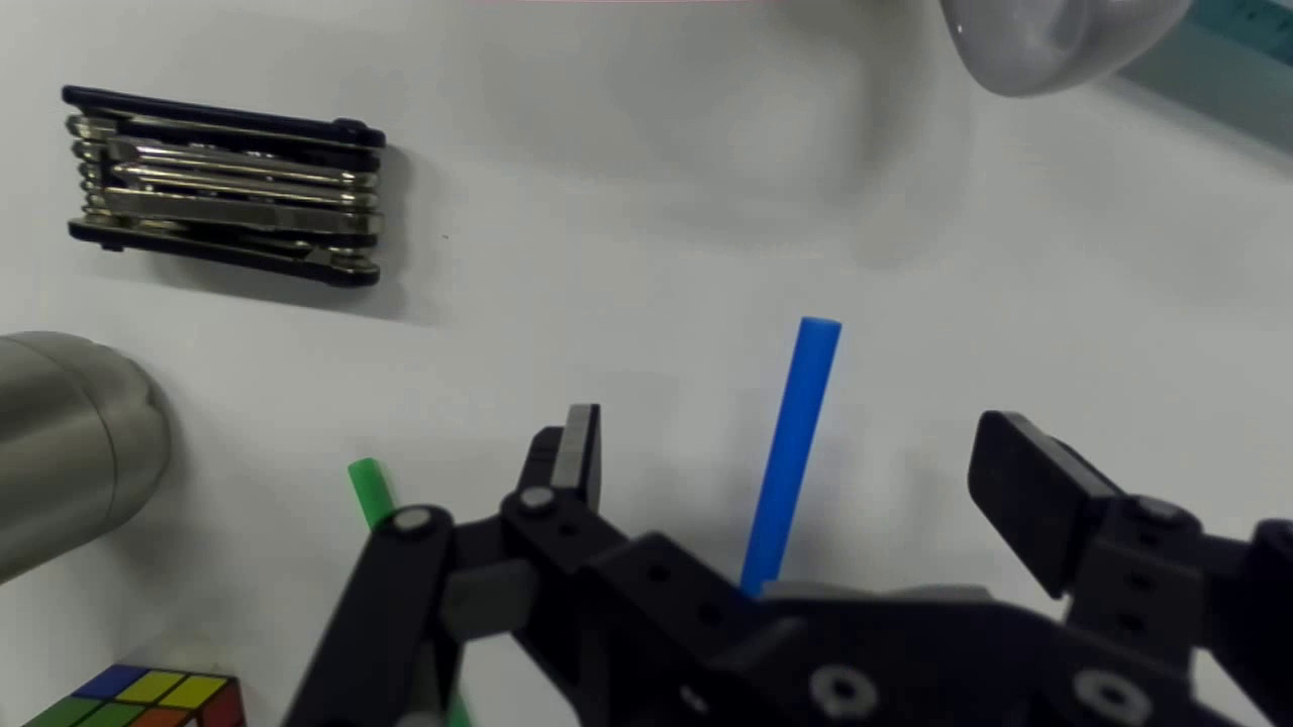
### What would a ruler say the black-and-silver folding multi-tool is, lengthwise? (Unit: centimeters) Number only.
8.4

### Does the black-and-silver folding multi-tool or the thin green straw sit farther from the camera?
thin green straw

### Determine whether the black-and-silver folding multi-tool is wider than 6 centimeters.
No.

